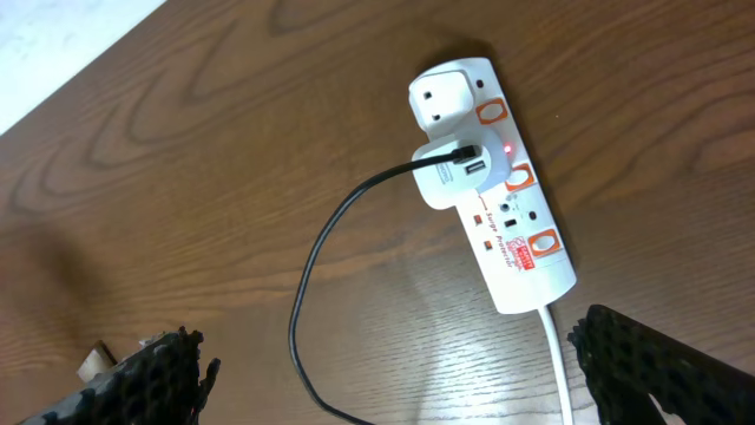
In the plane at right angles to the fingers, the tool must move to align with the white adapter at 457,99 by 6.3 centimeters right and 2.7 centimeters up.
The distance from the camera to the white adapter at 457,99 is 29.5 centimeters.
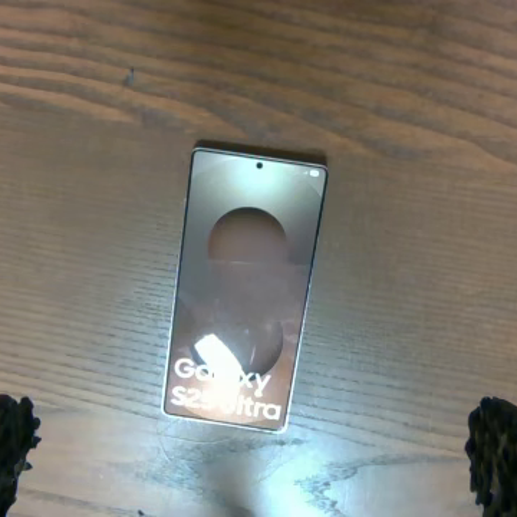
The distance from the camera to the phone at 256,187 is 25.8 centimeters.
